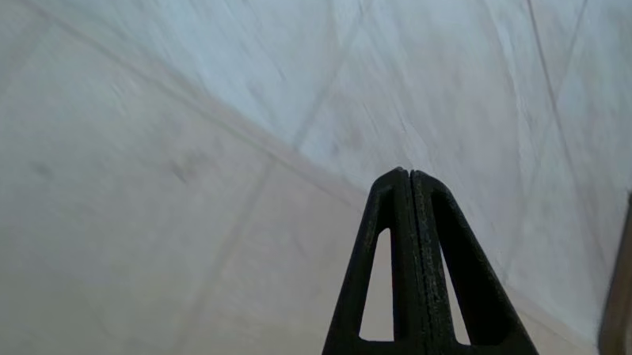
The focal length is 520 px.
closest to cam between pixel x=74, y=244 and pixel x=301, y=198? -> That would be pixel x=74, y=244.
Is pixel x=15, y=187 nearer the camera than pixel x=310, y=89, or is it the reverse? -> Should be pixel x=15, y=187.
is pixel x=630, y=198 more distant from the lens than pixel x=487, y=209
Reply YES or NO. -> YES
